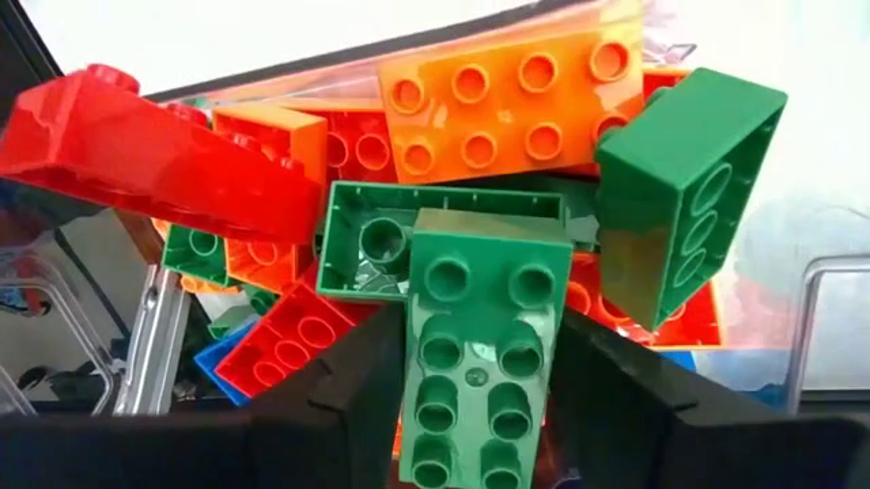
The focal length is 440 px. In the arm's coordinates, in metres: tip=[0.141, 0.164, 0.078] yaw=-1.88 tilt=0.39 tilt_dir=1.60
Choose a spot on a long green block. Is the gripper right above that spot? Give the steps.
Long green block: at (479, 345)
Where the gripper would land: (477, 321)
Error right in the image ≈ 0.004 m
Error up in the image ≈ 0.006 m (measured parallel to the ground, though from here the point appears below the landing spot)
Image right, in the arm's axes = (cos(yaw), sin(yaw)) = (cos(-1.88), sin(-1.88)) = (-0.304, -0.953)
Image up, in the arm's axes = (-sin(yaw), cos(yaw)) = (0.953, -0.304)
Move = error right · image right + error up · image up = 0.004 · (-0.304, -0.953) + 0.006 · (0.953, -0.304) = (0.005, -0.006) m
New position = tip + move = (0.141, 0.164) + (0.005, -0.006) = (0.146, 0.158) m
Length of the move = √(0.005² + (-0.006)²) = 0.008 m
Lined up (within 0.02 m)? 0.008 < 0.02, so yes
